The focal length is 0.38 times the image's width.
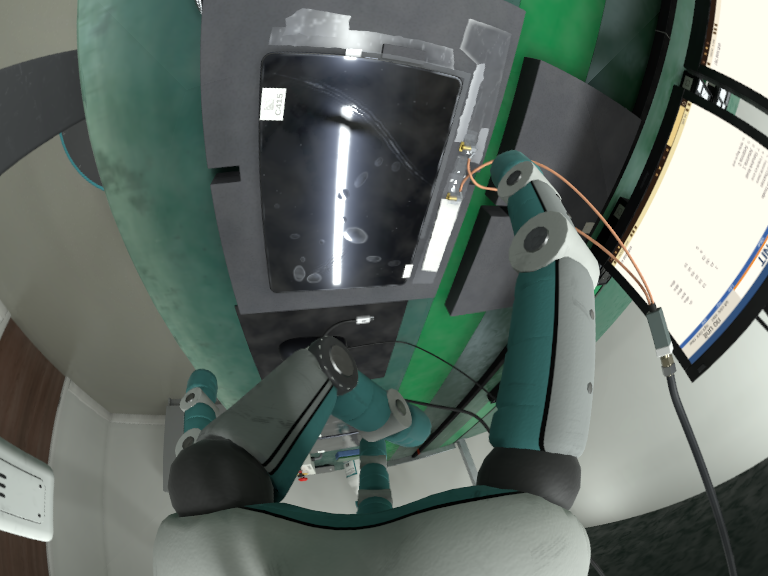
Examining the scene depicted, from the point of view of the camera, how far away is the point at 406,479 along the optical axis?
209.8cm

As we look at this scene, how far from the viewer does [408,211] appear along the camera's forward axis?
0.937 feet

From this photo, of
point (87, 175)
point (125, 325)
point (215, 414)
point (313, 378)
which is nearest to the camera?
point (313, 378)

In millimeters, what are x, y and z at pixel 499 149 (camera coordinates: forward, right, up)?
(290, 131, 158)

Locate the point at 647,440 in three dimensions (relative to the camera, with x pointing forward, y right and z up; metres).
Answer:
(1.279, 1.883, -1.090)

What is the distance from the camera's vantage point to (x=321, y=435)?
712 mm

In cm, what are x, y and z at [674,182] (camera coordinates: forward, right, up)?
(25.0, 41.4, 15.0)

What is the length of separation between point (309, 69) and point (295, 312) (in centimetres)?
30.5

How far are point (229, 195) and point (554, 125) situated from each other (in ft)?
1.120

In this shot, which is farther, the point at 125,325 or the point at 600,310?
the point at 125,325

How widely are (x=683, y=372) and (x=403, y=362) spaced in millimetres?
1950

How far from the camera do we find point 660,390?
1251mm

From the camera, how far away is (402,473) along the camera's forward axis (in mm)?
2134

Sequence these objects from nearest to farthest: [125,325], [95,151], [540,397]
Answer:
[540,397] → [95,151] → [125,325]

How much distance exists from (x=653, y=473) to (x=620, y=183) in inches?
90.15

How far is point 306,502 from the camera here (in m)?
1.844

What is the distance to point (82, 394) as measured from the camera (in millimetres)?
1497

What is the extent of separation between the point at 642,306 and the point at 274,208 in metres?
0.520

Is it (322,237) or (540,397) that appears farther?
(322,237)

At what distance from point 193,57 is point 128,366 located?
88.76 inches

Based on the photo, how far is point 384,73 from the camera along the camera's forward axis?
0.602ft

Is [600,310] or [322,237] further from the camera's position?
[600,310]

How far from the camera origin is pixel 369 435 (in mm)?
96
